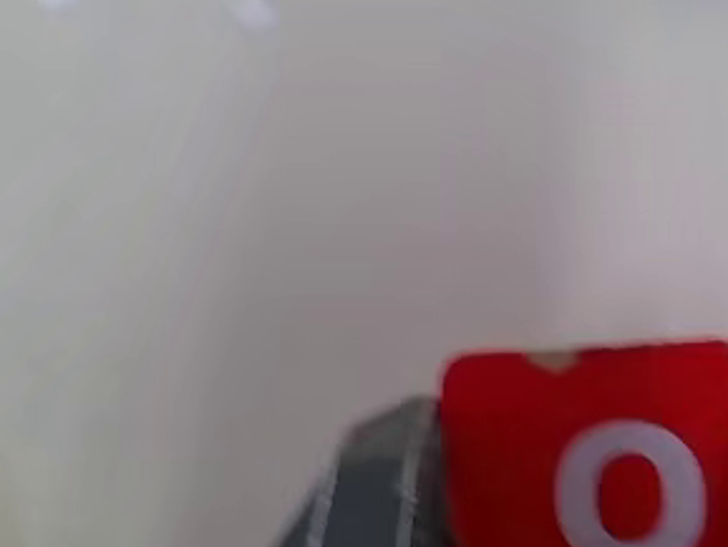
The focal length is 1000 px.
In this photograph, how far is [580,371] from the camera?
3.85 inches

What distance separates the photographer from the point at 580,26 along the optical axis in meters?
0.127

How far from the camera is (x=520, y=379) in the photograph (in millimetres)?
100

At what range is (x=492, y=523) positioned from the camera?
9.8 centimetres

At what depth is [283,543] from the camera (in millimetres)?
73

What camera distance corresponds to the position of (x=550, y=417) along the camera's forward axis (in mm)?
98

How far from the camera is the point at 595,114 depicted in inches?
4.77

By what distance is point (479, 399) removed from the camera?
10.2 cm
